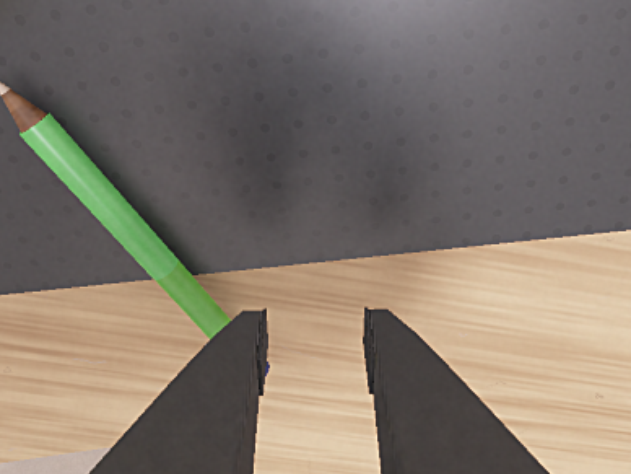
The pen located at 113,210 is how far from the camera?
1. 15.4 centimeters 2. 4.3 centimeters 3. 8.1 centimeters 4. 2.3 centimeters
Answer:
1
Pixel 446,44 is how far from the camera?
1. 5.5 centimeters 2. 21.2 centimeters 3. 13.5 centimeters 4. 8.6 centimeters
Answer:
3
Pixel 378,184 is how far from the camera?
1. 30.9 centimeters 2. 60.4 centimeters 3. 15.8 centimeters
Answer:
3
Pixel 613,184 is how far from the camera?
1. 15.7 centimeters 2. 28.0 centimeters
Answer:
1
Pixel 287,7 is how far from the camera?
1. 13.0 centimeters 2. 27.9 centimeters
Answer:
1
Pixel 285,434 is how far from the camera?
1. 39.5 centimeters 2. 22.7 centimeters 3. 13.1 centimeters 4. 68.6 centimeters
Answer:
2
